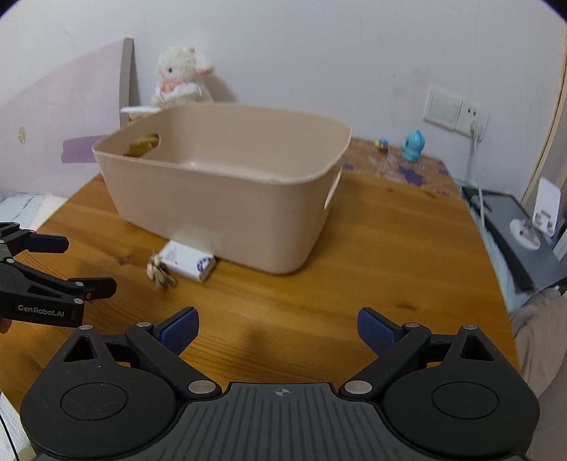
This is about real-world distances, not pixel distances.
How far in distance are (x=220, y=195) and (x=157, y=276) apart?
0.116 meters

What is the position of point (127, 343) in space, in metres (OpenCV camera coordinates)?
(-0.055, 0.033, 0.078)

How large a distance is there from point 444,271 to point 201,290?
285 mm

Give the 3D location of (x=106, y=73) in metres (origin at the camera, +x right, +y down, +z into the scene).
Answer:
(-0.500, -0.498, 0.500)

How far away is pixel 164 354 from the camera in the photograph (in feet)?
0.229

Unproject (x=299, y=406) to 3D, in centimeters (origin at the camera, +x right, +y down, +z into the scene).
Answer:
(0.4, 3.5, 5.1)

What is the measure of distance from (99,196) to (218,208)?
0.320 metres

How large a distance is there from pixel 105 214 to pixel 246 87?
443 mm

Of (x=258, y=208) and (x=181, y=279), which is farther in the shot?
(x=181, y=279)

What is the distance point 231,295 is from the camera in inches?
9.96

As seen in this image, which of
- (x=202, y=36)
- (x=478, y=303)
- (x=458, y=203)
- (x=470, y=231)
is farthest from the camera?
(x=202, y=36)

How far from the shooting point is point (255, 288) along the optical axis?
0.261 metres

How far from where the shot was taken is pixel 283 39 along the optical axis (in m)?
0.455

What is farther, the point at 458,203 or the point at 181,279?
the point at 458,203

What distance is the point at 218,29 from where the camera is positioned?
45.4cm

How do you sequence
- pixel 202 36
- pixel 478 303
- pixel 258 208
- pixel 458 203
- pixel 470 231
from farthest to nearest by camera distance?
pixel 202 36
pixel 458 203
pixel 470 231
pixel 478 303
pixel 258 208

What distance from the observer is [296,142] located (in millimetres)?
352

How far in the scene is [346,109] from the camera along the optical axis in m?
0.542

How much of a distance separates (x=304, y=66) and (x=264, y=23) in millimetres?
143

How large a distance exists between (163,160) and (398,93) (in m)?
0.510

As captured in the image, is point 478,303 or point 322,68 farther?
point 322,68

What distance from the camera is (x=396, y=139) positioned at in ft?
1.832

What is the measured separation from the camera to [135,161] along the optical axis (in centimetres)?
20.7
